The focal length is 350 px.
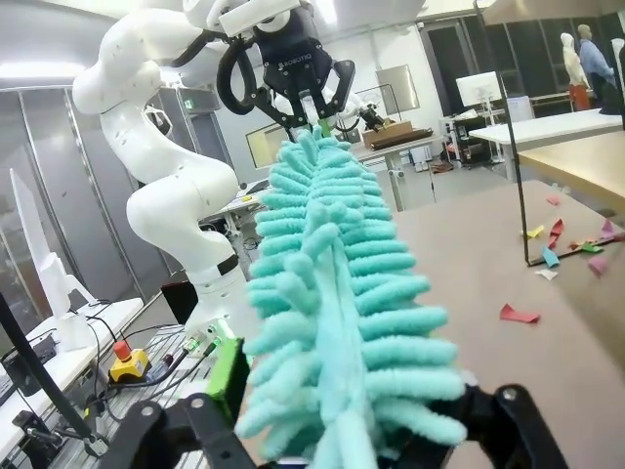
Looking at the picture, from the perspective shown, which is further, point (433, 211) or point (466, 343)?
point (433, 211)

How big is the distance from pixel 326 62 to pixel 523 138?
1391 mm

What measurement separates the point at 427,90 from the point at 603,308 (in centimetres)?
649.7

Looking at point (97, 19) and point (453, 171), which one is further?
point (453, 171)

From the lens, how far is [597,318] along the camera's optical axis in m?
0.29

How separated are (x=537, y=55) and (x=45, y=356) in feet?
25.17

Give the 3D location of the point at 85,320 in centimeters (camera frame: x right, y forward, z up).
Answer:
(-57.8, 74.2, -19.9)

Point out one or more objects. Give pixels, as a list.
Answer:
- fibres [389,293]

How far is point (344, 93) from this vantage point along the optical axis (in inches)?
14.45

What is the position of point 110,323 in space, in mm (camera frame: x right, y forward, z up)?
(-549, 821, -220)

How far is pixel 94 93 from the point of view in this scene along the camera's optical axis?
58.6 centimetres

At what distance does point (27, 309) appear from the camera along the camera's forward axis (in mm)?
2043

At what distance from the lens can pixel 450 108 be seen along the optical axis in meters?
6.04

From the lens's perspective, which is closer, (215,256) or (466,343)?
(466,343)

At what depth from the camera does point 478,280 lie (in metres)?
0.45

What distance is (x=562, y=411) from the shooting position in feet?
0.71

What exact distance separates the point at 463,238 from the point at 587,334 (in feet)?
1.08

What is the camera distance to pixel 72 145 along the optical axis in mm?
2980
